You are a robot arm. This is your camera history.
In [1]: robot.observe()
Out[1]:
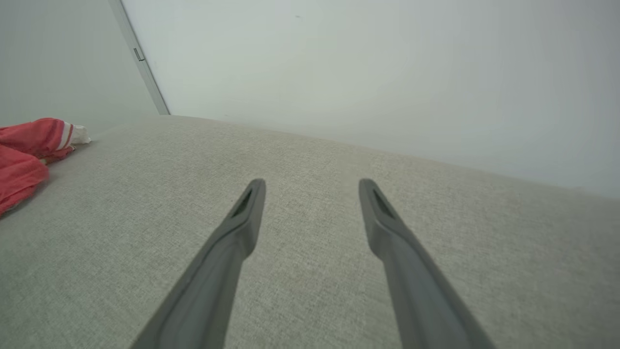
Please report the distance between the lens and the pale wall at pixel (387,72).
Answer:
Maybe 40.7 cm.
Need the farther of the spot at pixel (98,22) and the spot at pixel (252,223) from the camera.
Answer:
I'd go with the spot at pixel (98,22).
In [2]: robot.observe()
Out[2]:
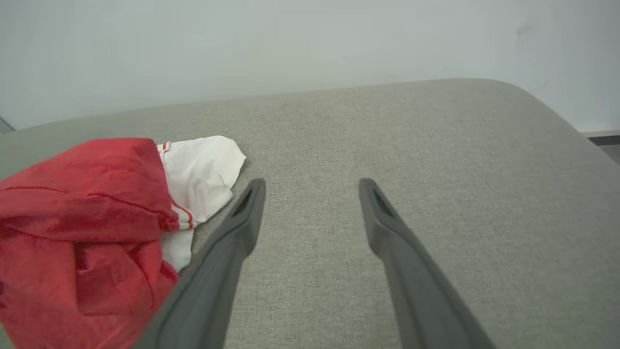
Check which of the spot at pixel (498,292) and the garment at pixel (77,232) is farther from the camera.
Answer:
The spot at pixel (498,292) is the more distant one.
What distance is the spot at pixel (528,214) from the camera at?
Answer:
The camera is 20.5 cm from the spot at pixel (528,214).
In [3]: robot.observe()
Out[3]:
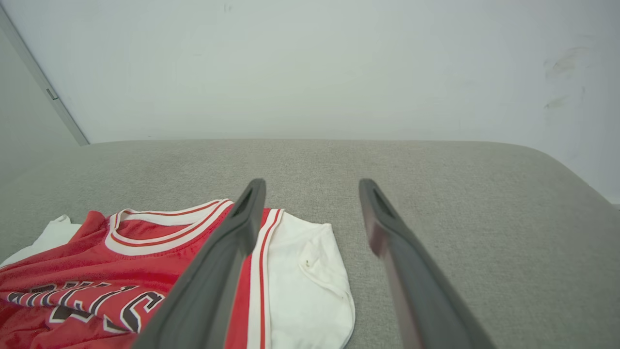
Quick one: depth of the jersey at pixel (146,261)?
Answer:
Depth: 23.7 cm.
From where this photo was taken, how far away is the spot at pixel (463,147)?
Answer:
Depth: 43.0 cm.
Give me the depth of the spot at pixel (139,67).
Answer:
Approximately 62.2 cm.
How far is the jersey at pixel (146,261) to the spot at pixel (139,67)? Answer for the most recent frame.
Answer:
They're about 61.2 cm apart.
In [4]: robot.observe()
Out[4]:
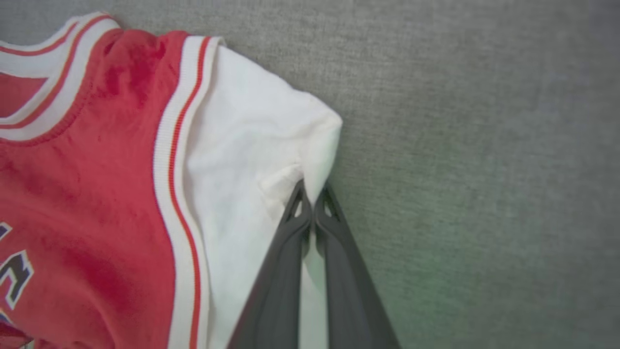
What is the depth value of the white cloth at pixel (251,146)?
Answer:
Roughly 10.5 cm from the viewpoint.
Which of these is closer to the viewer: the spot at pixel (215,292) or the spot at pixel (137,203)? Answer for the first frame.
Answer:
Looks like the spot at pixel (215,292).
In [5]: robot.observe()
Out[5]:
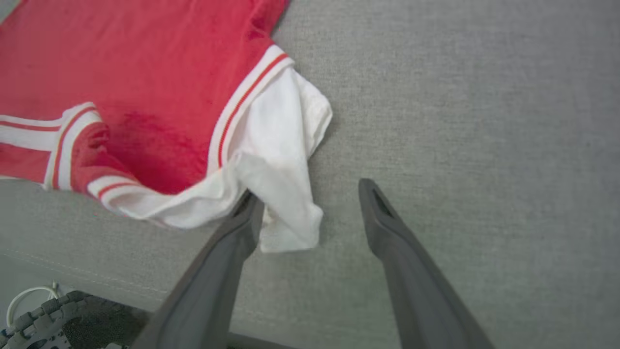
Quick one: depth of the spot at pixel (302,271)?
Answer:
About 12.4 cm from the camera.
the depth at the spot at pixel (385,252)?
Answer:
8.0 cm from the camera.
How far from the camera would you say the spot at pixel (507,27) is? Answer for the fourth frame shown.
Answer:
Roughly 8.7 cm.
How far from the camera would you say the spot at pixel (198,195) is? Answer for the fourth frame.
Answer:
The depth is 11.1 cm.
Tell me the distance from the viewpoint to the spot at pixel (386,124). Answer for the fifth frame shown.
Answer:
Roughly 12.8 cm from the viewpoint.
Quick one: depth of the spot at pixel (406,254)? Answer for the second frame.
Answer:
About 7.0 cm.
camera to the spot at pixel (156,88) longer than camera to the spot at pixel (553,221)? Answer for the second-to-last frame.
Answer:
Yes.
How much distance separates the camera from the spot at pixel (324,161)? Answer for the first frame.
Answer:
Approximately 29.8 cm.
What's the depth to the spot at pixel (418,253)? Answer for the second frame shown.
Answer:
The spot at pixel (418,253) sits about 6.9 cm away.
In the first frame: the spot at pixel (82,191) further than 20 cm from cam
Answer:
Yes.
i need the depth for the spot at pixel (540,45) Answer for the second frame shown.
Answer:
I'd estimate 49.4 cm.
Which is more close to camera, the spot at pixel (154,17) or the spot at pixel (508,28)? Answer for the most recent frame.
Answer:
Going with the spot at pixel (508,28).
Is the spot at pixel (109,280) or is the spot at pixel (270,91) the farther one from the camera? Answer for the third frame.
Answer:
I'd go with the spot at pixel (270,91).
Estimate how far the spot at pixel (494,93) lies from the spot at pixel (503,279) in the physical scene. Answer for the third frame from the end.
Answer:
About 48.7 cm.
